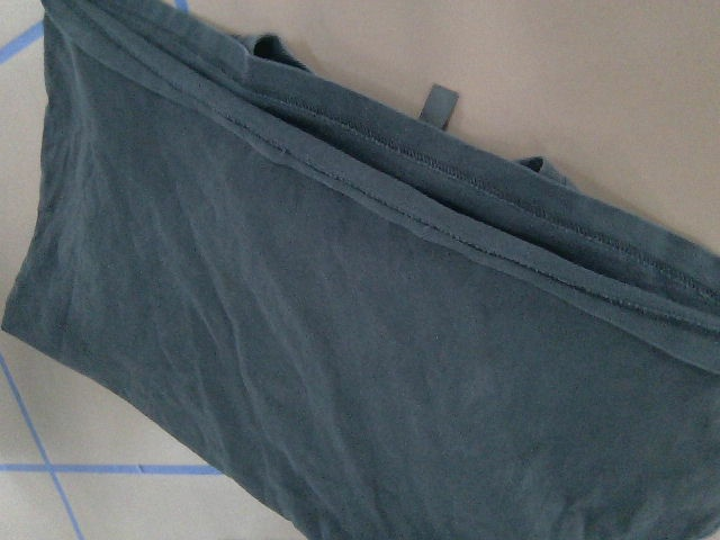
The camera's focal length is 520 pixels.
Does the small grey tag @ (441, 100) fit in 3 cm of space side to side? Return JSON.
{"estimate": true}
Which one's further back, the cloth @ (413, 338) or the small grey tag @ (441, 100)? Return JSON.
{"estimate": "cloth"}
